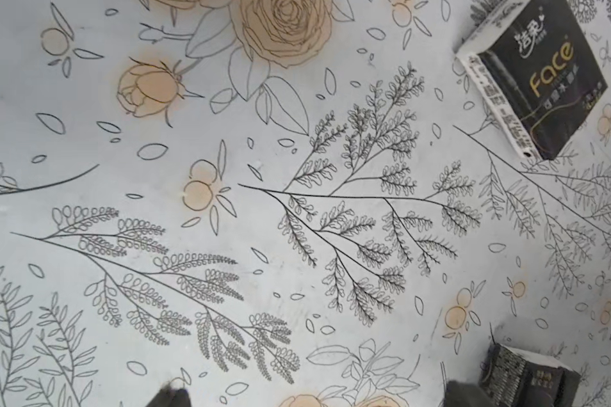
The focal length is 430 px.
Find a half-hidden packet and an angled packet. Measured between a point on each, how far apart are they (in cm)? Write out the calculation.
Half-hidden packet: at (529, 397), depth ≈ 20.5 cm
Angled packet: at (534, 65), depth ≈ 18.2 cm
Gap across the image ≈ 14.3 cm
Depth gap = 20.5 - 18.2 = 2.3 cm
Total distance = √(gap across the image² + depth gap²) = √(14.3² + 2.3²) = 14.5 cm
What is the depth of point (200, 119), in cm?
15.5
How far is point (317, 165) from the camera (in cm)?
17.5
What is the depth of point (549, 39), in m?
0.18
